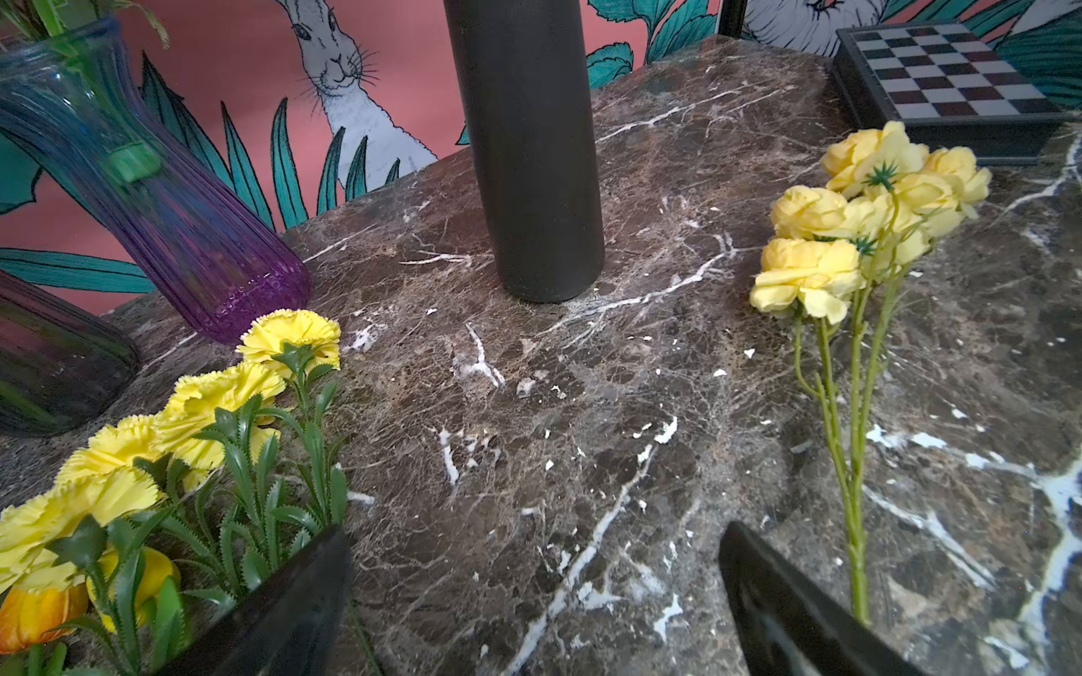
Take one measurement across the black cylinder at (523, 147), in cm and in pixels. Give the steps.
Actual span ≈ 8.1 cm
Opposite edges: (473, 154), (593, 139)
Span in pixels = √((593 − 473)² + (154 − 139)²) = 121 px
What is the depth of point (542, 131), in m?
0.232
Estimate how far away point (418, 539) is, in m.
0.229
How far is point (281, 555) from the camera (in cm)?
21.6
